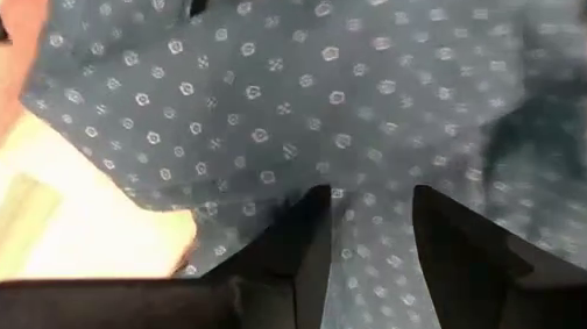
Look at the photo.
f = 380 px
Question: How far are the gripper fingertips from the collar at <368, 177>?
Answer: 1.4 cm

